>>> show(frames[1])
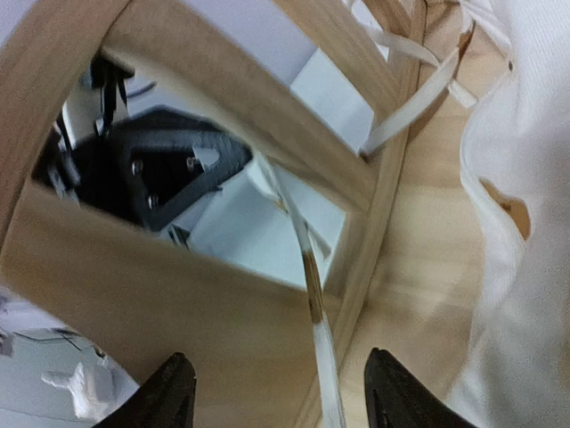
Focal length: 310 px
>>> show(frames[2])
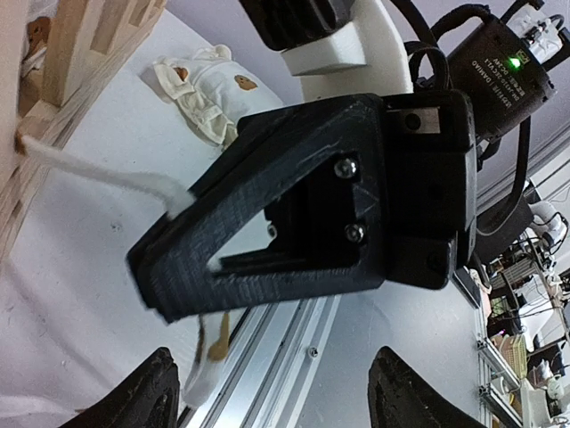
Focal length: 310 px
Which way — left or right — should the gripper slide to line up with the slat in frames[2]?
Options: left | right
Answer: left
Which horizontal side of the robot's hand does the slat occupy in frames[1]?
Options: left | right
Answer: left
